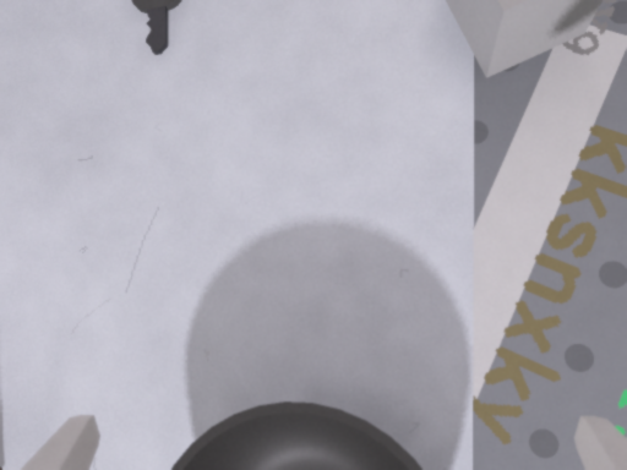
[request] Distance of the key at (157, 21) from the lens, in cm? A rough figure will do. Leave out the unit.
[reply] 22
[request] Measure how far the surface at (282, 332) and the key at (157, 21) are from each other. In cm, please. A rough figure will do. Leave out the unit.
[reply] 13
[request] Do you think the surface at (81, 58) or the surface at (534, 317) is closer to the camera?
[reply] surface at (534, 317)
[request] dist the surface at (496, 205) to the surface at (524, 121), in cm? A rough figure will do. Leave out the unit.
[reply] 3
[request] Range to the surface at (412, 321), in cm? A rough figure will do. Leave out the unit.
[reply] 18
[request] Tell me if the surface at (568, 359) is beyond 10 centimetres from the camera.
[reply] yes
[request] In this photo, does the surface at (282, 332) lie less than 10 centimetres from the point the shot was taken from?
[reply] no
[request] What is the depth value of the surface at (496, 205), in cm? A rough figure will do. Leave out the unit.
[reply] 18
